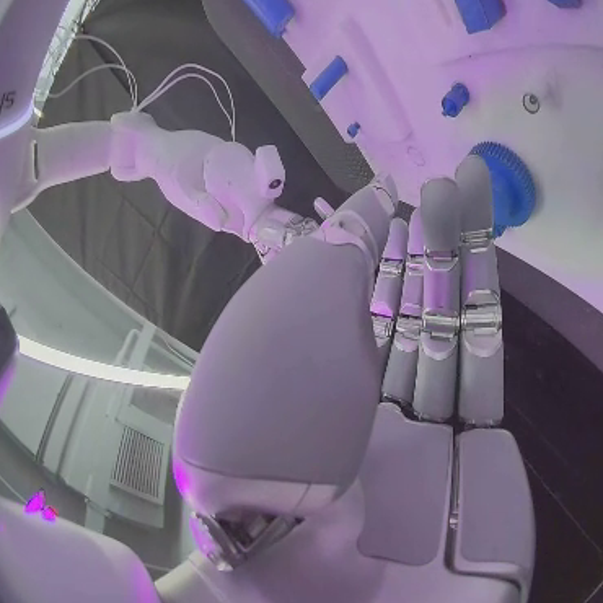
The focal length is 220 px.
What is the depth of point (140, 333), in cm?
153.2
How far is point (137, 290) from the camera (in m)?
1.069
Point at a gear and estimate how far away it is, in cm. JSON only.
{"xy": [509, 183], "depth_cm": 11.9}
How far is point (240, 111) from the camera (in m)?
0.878
